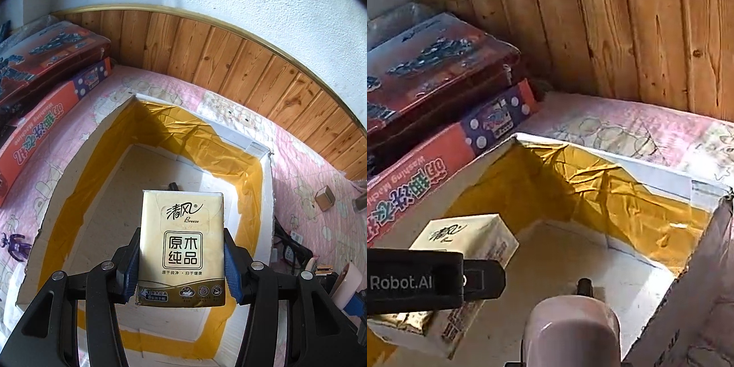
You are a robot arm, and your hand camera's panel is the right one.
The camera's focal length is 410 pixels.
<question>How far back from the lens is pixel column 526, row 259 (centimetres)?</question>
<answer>43.1 centimetres</answer>
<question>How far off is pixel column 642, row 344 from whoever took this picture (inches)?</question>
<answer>7.8 inches</answer>
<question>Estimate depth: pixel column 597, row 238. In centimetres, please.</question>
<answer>42.2 centimetres</answer>
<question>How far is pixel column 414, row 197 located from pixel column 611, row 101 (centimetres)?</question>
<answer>35.8 centimetres</answer>
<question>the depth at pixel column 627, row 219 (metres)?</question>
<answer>0.380 metres</answer>
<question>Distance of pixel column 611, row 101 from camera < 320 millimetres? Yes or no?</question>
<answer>no</answer>
